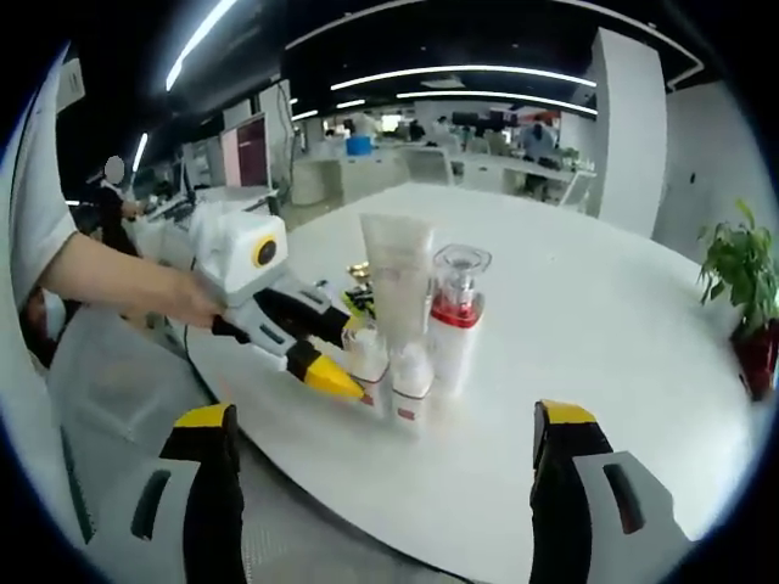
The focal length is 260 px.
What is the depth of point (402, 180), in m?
2.431
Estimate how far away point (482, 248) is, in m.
0.555
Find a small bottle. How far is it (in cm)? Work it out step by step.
Position in the image: (458, 304)
Edge pixels: (431, 316), (479, 323)
Size in the image = √((479 − 431)² + (323 − 316)²) = 49 px
True size ≈ 3.7 cm
Distance from the camera = focal length × true size ÷ size in the image = 260 × 3.7 ÷ 49 = 19.6 cm
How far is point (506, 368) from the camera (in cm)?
28.4
